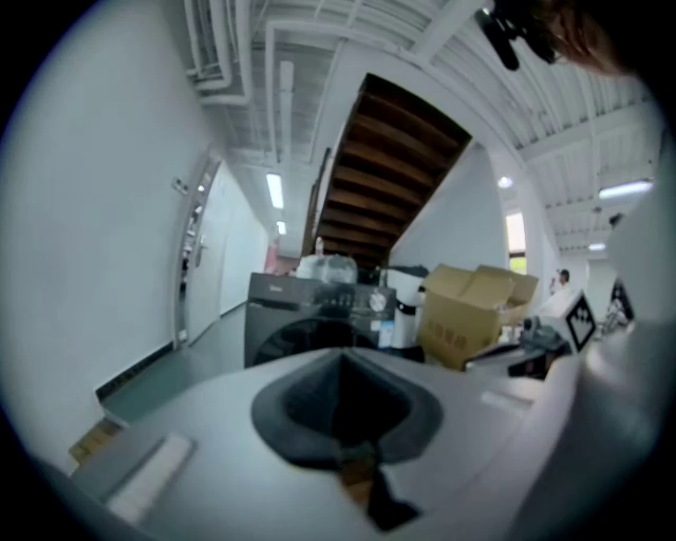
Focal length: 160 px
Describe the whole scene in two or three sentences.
A wide, round fisheye view shows an indoor space with white walls, a greenish floor and exposed pipes and beams on the ceiling. A dark front-loading appliance stands in the middle with a clear plastic bag on top and an open cardboard box to its right, while a brown wooden staircase rises behind. A grey surface with dark gripper parts fills the bottom of the view, and a door stands open on the left.

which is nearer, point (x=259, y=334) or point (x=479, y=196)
Point (x=259, y=334).

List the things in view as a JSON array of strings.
["dark washing machine", "clear plastic bag", "open cardboard box", "wooden staircase", "open door", "ceiling lights", "ceiling pipes", "black and white square marker", "person in the background", "gripper"]

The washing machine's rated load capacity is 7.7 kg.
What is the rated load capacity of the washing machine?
The washing machine's rated load capacity is 7.7 kg.

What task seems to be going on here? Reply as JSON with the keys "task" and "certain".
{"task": "a gripper is facing a dark front-loading appliance, but the exact task is not clear", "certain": false}

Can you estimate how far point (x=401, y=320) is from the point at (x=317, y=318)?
111.6 centimetres.

